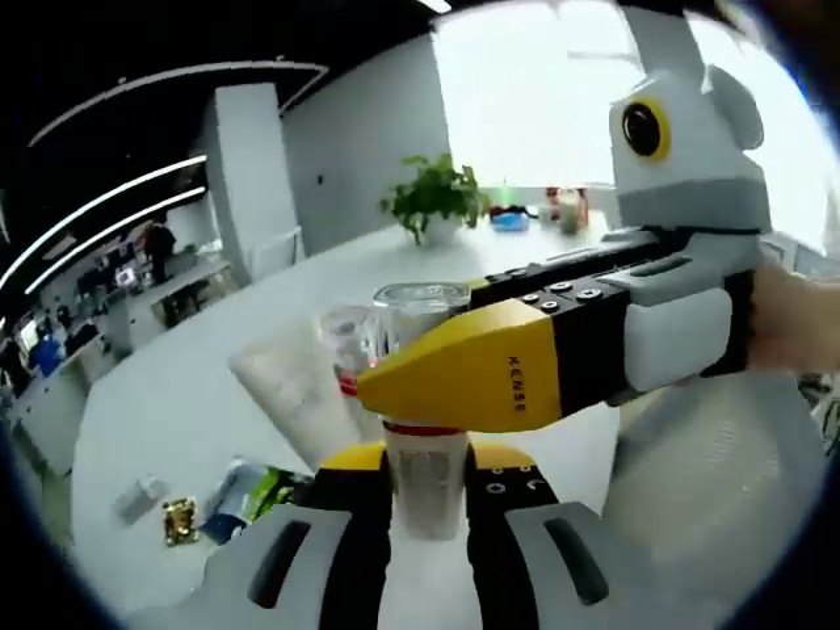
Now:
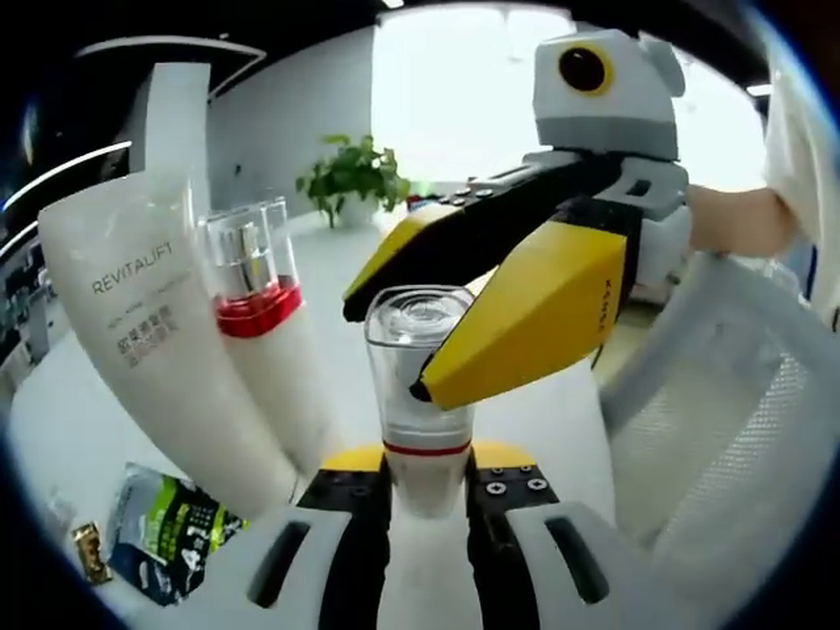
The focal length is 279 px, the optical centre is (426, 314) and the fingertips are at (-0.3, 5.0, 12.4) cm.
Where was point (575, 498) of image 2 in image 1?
[575, 499]
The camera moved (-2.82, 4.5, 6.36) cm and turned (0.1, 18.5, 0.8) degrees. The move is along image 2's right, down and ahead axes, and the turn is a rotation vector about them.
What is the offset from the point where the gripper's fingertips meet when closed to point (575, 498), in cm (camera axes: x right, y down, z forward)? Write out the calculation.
Match in image 1: (575, 499)
Lens distortion: too large to triangulate
Estimated depth ≈ 13.2 cm
Right of the camera ≈ 9.7 cm
Down from the camera ≈ 11.9 cm
From the fingertips = (right, down, depth) − fingertips = (9.7, 11.9, 13.2) − (-0.3, 5.0, 12.4) = (10.0, 6.9, 0.8) cm
Between the fingers? no
